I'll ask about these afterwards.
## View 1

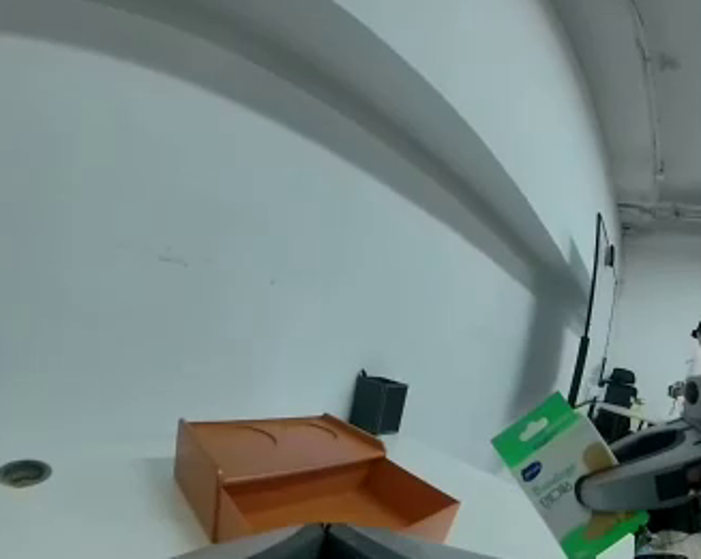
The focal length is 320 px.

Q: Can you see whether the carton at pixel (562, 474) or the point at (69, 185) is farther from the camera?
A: point at (69, 185)
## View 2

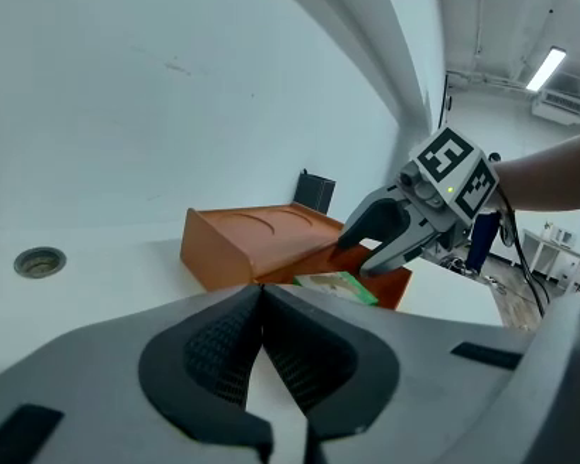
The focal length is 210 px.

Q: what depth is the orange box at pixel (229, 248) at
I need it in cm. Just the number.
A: 22.6
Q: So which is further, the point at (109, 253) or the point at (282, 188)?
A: point at (282, 188)
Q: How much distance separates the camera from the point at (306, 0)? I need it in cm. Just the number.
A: 36.0
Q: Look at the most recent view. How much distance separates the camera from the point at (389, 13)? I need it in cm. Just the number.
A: 46.2
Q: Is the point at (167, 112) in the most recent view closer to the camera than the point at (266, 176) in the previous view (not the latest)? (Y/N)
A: Y.
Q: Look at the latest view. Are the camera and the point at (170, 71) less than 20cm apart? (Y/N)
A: N.
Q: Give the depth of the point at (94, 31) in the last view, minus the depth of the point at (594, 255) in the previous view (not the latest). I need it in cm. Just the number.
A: -129.2
